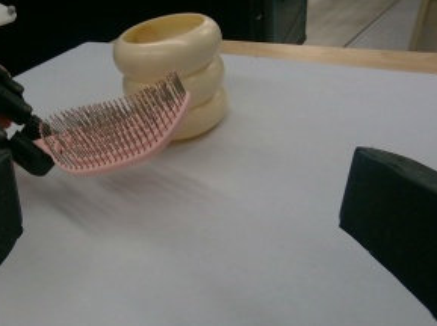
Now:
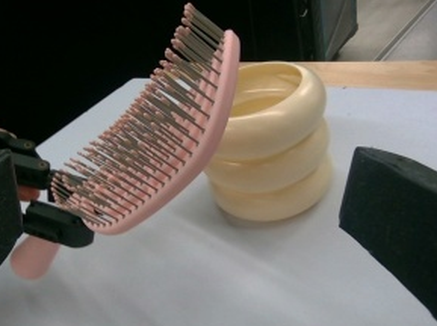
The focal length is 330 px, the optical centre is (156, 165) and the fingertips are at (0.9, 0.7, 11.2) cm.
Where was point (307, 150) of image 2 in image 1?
[204, 79]
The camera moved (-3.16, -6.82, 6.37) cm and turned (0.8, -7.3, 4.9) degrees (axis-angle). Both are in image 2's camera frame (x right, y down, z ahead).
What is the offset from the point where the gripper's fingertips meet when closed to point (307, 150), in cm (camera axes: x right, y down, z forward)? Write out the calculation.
Match in image 1: (204, 79)
Lens distortion: small
With the camera's turn undone = (204, 79) rotated by (-0.8, 7.3, -4.9) degrees = (240, 76)
Parallax in y = 76 - 150 = -74 px
Pixels from centre = 76 - 165 = -89 px
Depth = (focal length * move down - pixels from centre * move ahead) / parallax = (330 * (-6.82) - (-89) * 6.37) / (-74) = (-2250.6 - (-566.93)) / (-74) = -1683.67 / (-74) = 22.8 cm
Right of the camera = (x - centre x) * depth / focal length = (307 - 156) * 22.8 / 330 = 10.4 cm
Down from the camera = (y - centre y) * depth / focal length = (150 - 165) * 22.8 / 330 = -1.0 cm
Offset = (right, down, depth) - fingertips = (10.4, -1.0, 22.8) - (0.9, 0.7, 11.2) = (9.5, -1.7, 11.6) cm
Is that point where the fingertips would close? no
